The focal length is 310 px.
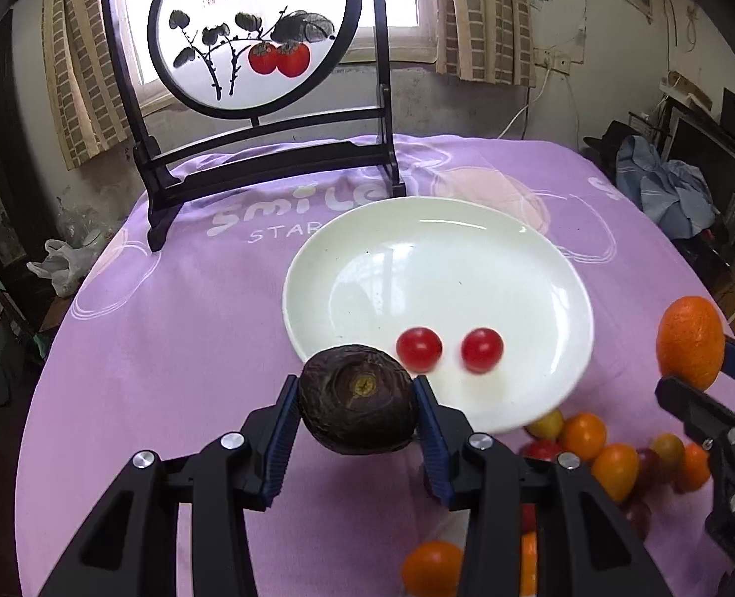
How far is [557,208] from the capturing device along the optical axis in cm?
34.8

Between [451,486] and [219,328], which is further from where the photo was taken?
[219,328]

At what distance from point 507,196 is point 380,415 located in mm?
368

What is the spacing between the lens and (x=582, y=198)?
1.204 ft

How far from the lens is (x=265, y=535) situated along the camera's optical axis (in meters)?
0.14

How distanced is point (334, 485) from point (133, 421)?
0.18 metres

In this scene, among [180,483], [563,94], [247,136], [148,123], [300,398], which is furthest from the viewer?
[563,94]

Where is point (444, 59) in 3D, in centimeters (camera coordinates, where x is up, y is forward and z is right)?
(70.3, 67.5, 23.4)

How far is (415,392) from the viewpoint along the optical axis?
110 mm

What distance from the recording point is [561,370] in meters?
0.18

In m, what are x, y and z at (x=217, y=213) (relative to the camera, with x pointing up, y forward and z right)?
(0.121, 0.383, -0.210)

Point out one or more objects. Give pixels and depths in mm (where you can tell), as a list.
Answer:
- round painted screen [255,45]
- purple tablecloth [160,339]: 239 mm

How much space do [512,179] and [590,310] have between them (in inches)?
10.68

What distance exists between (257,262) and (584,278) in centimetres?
34.9

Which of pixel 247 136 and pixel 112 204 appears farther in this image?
pixel 112 204

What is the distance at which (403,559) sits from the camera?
0.428 feet

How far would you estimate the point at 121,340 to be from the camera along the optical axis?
0.24 meters

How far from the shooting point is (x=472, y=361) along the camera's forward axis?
0.20m
